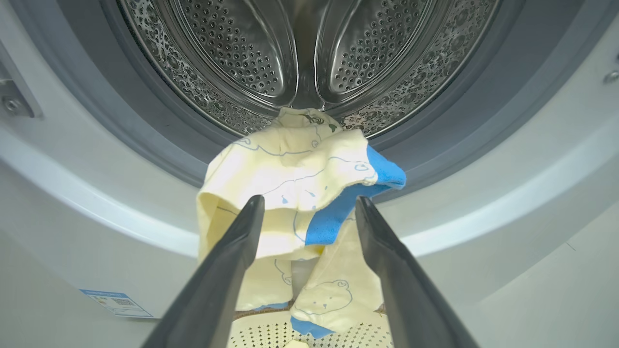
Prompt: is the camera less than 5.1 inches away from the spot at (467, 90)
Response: no

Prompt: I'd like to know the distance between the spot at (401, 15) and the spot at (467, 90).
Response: The estimated distance from the spot at (467, 90) to the spot at (401, 15) is 13.2 inches.

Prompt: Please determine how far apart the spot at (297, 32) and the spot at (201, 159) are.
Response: The distance from the spot at (297, 32) to the spot at (201, 159) is 14.6 inches.

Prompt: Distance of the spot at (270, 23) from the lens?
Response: Judging by eye, the spot at (270, 23) is 17.4 inches from the camera.

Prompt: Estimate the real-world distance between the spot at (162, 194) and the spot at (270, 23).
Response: The straight-line distance between the spot at (162, 194) and the spot at (270, 23) is 14.9 inches.

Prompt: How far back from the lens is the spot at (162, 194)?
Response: From the lens, the spot at (162, 194) is about 8.2 inches away.

